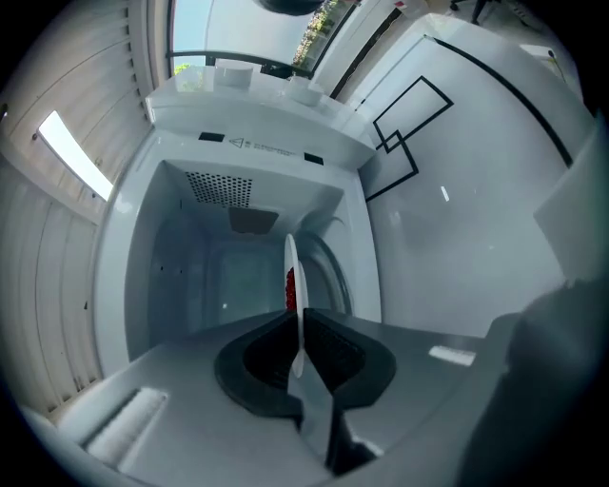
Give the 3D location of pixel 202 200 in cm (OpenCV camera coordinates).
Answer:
(-12.0, -5.0, 14.7)

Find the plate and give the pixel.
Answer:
[293,277]

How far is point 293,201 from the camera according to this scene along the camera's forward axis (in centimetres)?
16.8

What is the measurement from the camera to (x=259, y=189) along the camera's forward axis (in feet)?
0.47

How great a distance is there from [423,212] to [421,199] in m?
0.01

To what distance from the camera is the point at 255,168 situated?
0.381ft

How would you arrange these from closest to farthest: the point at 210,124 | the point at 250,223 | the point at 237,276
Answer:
the point at 210,124, the point at 250,223, the point at 237,276

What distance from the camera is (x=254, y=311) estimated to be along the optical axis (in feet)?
0.97

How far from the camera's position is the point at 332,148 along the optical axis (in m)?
0.14

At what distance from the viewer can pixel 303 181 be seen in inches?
5.36

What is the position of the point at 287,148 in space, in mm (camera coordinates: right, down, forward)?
(-17, -98, 135)

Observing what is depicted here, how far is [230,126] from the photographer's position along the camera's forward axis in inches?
4.08

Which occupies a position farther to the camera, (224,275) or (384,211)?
(224,275)

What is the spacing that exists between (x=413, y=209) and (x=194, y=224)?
28.1 cm

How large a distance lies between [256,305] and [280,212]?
226mm

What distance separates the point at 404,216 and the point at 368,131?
140 mm

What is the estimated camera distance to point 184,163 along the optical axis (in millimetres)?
94

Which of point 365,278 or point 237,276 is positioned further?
point 237,276
